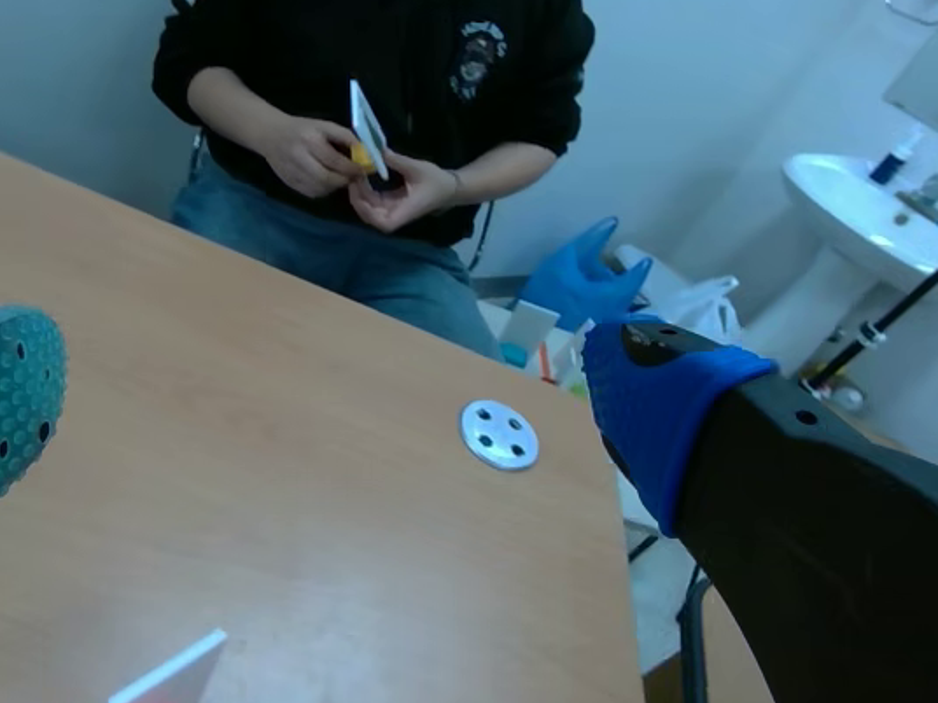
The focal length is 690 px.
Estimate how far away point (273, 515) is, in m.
0.46
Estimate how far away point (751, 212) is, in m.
2.25
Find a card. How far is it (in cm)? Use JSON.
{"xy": [163, 696], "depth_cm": 29.7}
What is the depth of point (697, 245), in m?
2.36
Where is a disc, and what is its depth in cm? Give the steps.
Pixel: (499, 434)
Endpoints: (462, 411), (536, 460)
Apparent size = sqrt((536 - 462)^2 + (460 - 411)^2) = 89 px
Real size: about 7.6 cm
Depth = focal length * real size / apparent size = 690 * 7.6 / 89 = 58.9 cm
